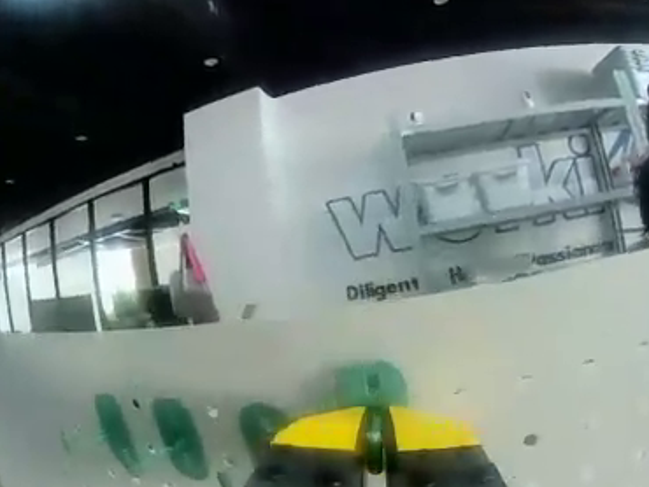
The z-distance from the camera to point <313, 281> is 2.76 metres.
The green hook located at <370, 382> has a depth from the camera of 0.12 metres.
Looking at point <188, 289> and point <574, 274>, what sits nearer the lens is point <574, 274>.
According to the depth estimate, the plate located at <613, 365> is 0.10 metres from the camera.
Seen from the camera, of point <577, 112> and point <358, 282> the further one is point <358, 282>.
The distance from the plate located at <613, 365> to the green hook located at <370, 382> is 0.09 metres.
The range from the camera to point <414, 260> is 2.54 metres.
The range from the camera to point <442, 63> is 2.50 metres.
